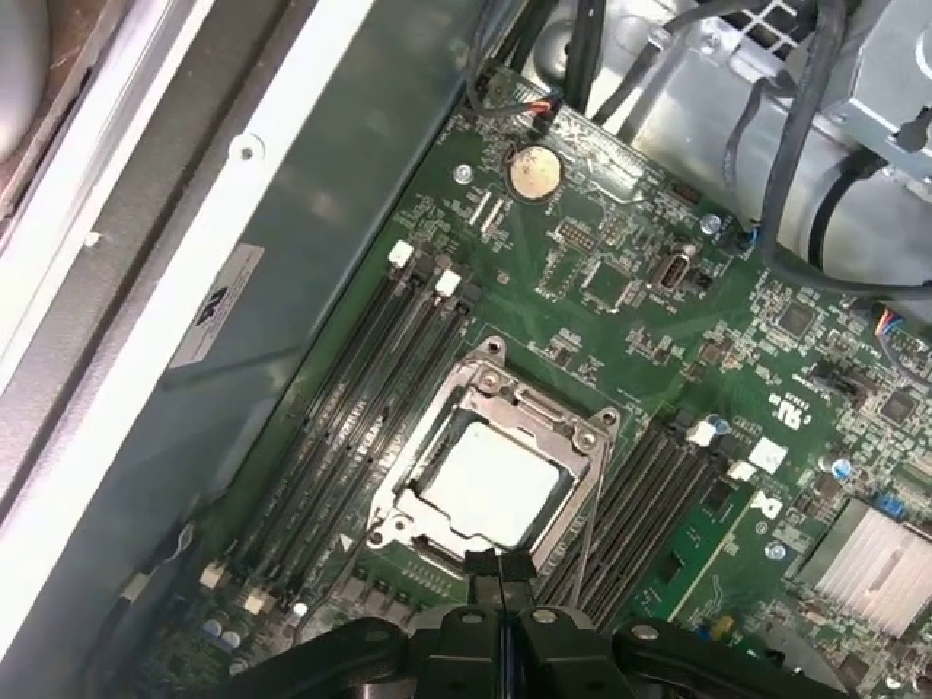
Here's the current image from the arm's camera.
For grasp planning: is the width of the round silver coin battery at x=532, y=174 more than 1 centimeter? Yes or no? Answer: yes
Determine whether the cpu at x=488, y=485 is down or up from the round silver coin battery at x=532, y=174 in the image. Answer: down
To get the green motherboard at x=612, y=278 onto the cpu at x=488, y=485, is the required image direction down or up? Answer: down
